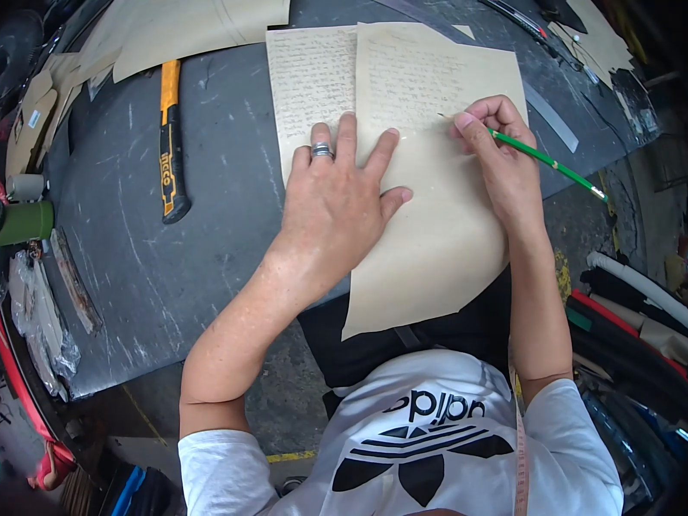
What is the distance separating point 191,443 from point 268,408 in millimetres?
1285

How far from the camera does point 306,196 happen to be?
212 mm

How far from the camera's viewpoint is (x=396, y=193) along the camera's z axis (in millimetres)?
258

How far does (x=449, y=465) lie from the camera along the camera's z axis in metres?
0.184

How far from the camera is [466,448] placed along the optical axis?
7.96 inches

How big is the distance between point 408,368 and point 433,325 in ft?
0.351

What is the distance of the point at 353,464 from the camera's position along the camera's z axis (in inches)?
8.20

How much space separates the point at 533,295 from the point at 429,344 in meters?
0.225

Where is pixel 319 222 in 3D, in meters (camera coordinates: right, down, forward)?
(-0.019, -0.027, 0.201)

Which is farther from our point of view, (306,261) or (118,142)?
(118,142)

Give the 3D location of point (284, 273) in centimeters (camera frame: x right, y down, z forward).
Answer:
(-4.4, 1.1, 19.4)

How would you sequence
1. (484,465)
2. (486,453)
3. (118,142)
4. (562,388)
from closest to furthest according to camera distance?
(484,465)
(486,453)
(562,388)
(118,142)

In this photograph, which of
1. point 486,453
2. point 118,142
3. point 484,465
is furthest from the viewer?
point 118,142

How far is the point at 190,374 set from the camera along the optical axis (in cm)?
24.9

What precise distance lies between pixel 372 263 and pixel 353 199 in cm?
8.6

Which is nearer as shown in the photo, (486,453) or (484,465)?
(484,465)

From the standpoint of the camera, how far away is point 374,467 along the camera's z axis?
0.209 meters

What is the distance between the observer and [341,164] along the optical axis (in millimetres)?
227

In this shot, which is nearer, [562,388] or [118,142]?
[562,388]

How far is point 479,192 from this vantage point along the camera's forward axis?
26.3 centimetres

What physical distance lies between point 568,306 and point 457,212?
1.470 m

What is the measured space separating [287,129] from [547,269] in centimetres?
32.2

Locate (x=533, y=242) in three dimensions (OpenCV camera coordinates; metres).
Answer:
(0.187, -0.018, 0.212)
